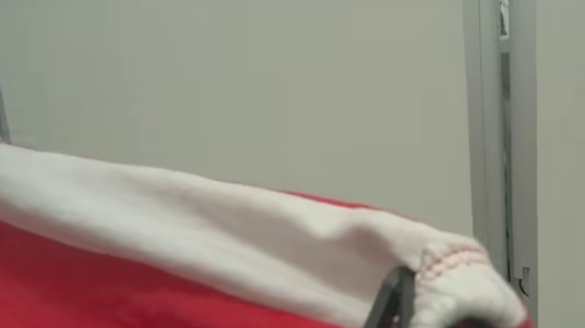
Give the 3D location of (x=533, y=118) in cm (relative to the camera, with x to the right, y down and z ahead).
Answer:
(25.3, -5.2, 54.2)

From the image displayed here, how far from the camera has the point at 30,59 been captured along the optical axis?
1.13 meters

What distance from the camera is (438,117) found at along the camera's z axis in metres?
0.61

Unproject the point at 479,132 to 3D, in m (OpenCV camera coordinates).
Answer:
(0.206, -0.038, 0.578)

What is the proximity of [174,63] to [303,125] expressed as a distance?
0.835ft

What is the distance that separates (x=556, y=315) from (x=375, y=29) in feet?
1.29

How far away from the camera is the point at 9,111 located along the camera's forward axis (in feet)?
3.93

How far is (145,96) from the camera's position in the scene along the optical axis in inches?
36.68

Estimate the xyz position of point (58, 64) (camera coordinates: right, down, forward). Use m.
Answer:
(-0.394, -0.166, 1.074)

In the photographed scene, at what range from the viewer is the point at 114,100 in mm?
986

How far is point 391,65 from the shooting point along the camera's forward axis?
2.105 feet

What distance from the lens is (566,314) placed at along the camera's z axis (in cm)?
52.7

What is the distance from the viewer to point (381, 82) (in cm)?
65.4

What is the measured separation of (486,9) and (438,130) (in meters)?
0.14

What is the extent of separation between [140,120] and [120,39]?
0.421 ft

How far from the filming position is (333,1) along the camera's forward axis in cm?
68.8
